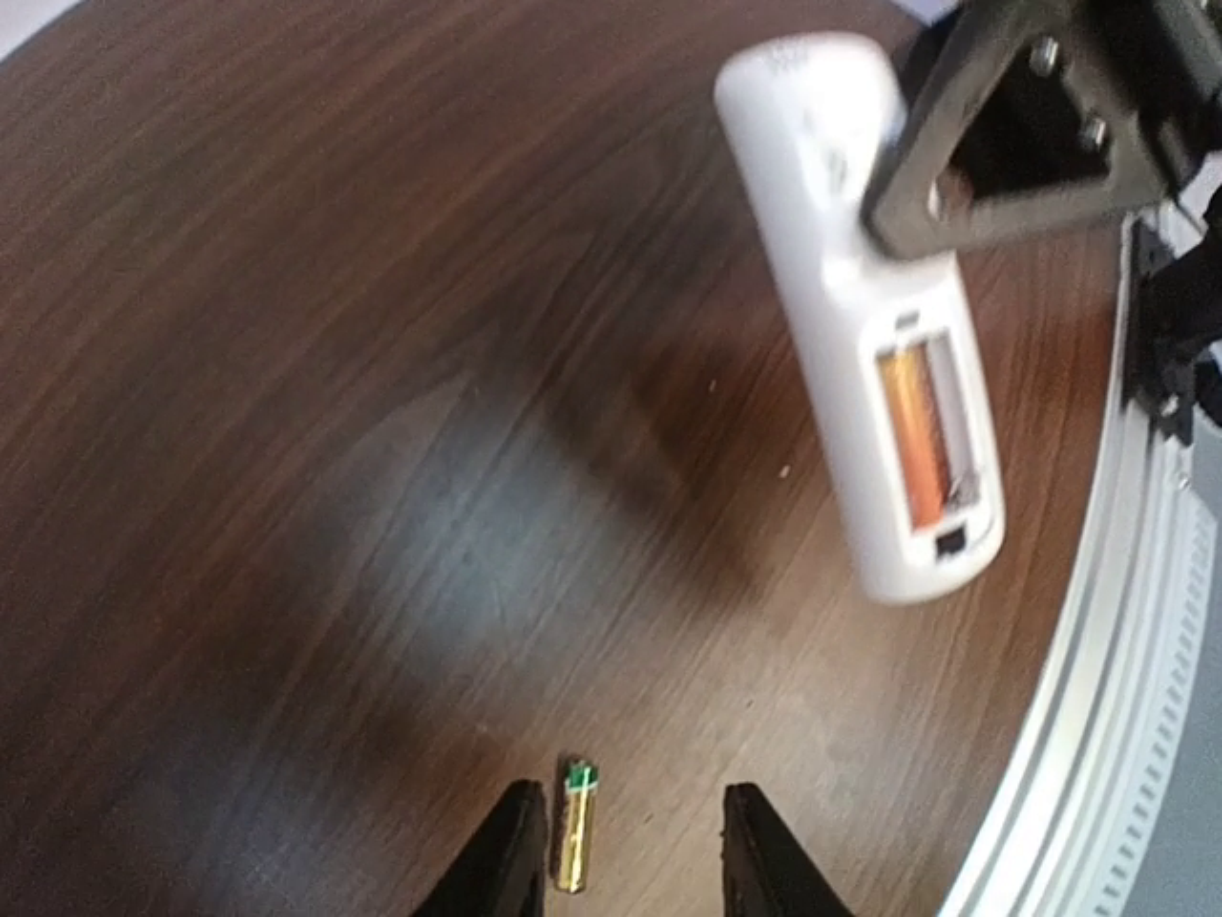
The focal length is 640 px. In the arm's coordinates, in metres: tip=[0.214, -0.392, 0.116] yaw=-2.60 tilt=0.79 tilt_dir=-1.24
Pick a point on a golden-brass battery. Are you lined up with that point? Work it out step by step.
Golden-brass battery: pixel (579, 774)
Where the gripper would land, going straight down: (565, 754)
Offset right in the image ≈ 0.004 m
Offset up in the image ≈ -0.006 m
Image right, in the arm's axes = (cos(yaw), sin(yaw)) = (cos(-2.60), sin(-2.60)) = (-0.857, -0.516)
Image up, in the arm's axes = (-sin(yaw), cos(yaw)) = (0.516, -0.857)
Move = offset right × image right + offset up × image up = 0.004 × (-0.857, -0.516) + (-0.006) × (0.516, -0.857) = (-0.007, 0.003) m
New position = tip + move = (0.214, -0.392) + (-0.007, 0.003) = (0.207, -0.389) m
Distance to move = √((-0.007)² + 0.003²) = 0.008 m
Lined up (within 0.02 m)? 0.008 < 0.02, so yes
